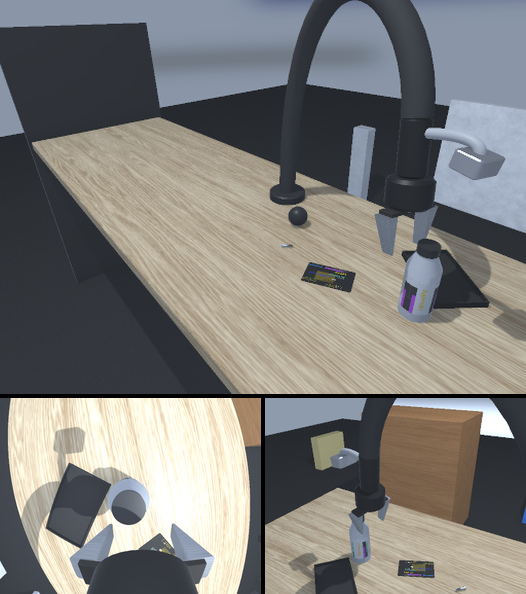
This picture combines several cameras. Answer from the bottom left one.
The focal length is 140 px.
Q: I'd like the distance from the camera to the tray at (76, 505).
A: 9.5 inches.
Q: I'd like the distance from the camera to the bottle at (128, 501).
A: 4.7 inches.
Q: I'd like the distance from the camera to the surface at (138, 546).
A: 10.2 inches.
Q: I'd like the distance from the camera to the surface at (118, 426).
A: 8.9 inches.
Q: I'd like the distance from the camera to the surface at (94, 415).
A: 8.7 inches.
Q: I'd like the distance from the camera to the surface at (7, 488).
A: 36.6 inches.
